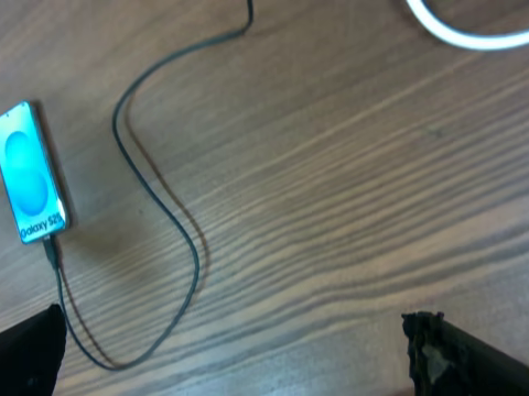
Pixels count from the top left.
Q1. In order to align with the phone at pixel (34, 194), should the arm translate left or right? Answer in a sentence.
A1. Aligning the TCP with the phone at pixel (34, 194) requires a shift to the left.

Q2. Tell me how much farther the gripper must advance to line up with the phone at pixel (34, 194). Answer in a sentence.
A2. Depth-wise, along the approach, the phone at pixel (34, 194) lies in front of the fingers by 27.3 cm.

